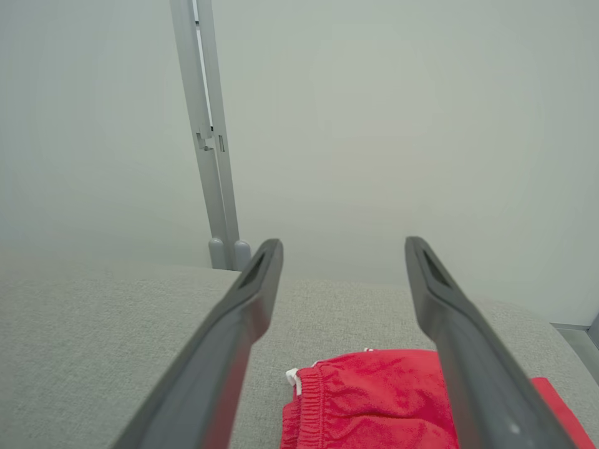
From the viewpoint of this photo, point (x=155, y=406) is 6 cm away.
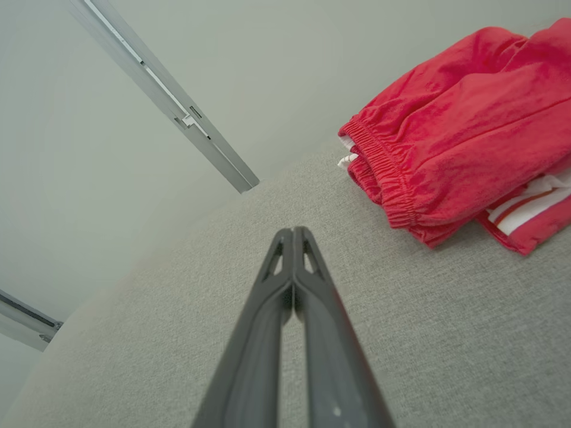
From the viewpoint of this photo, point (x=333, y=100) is 72 cm away.
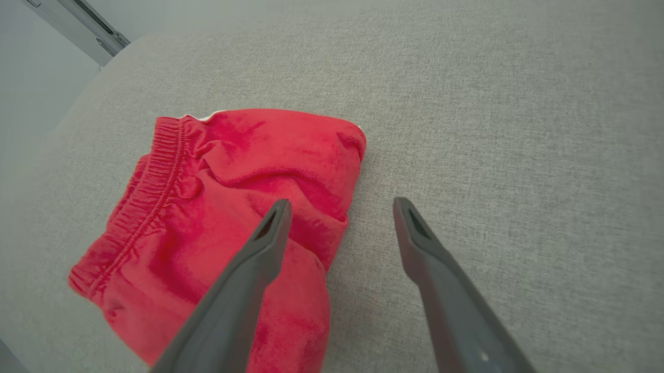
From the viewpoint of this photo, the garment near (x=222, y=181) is 14 cm away.
